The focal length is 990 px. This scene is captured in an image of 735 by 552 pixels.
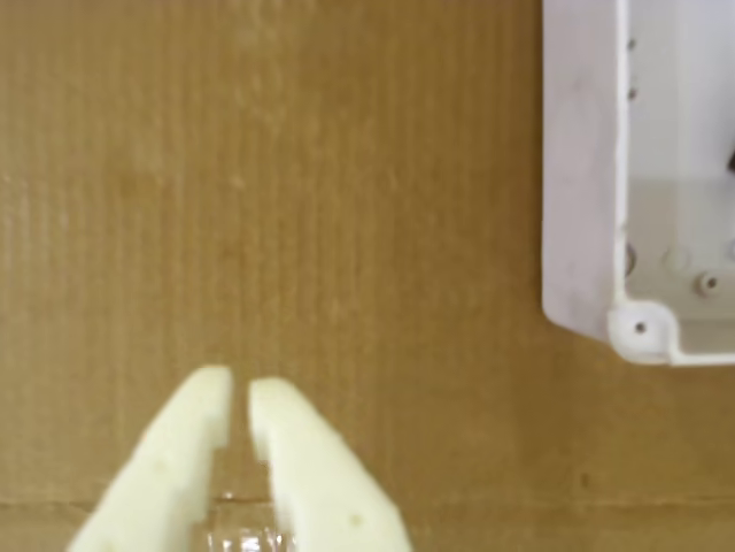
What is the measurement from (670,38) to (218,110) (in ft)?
0.30

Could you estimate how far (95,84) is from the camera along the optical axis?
205 millimetres

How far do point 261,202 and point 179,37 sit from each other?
0.124ft

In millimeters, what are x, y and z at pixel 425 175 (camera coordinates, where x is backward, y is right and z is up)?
(-199, 11, 18)

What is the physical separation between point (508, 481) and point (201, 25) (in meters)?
0.12

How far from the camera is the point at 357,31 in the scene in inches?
7.72

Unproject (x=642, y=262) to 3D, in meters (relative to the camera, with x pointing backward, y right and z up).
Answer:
(-0.210, 0.058, 0.000)

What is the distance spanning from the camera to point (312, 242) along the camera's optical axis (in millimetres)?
203

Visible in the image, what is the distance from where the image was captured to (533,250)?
20.3 centimetres

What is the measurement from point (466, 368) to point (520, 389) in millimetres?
13

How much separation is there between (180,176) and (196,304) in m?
0.03

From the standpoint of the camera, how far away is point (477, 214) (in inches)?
7.87

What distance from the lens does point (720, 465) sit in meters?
0.21

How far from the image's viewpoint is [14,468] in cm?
21.7

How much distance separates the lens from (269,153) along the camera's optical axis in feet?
0.66

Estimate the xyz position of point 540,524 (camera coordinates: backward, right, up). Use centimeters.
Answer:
(-22.1, 3.8, -6.0)

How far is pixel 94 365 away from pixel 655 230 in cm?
12.2

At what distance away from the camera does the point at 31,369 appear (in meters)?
0.21
